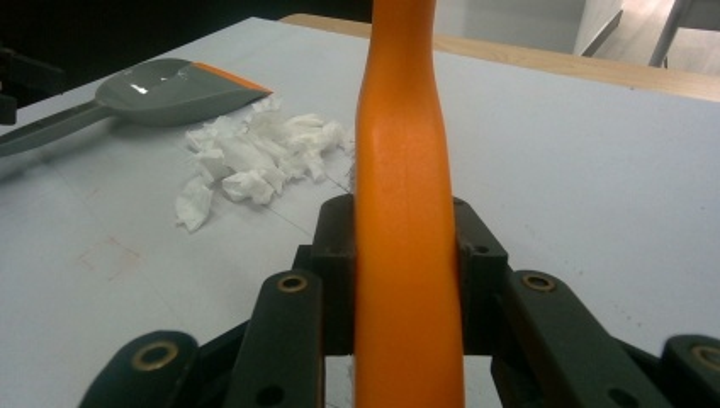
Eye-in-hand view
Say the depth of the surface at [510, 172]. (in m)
Approx. 0.274 m

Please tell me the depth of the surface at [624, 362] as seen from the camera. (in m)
Approx. 0.052 m

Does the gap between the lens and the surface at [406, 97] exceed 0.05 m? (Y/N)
Y

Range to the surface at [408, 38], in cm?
Approx. 9.1 cm

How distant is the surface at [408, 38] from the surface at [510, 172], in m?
Approx. 0.209 m

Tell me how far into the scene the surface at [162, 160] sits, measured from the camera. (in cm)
Approx. 34.5 cm

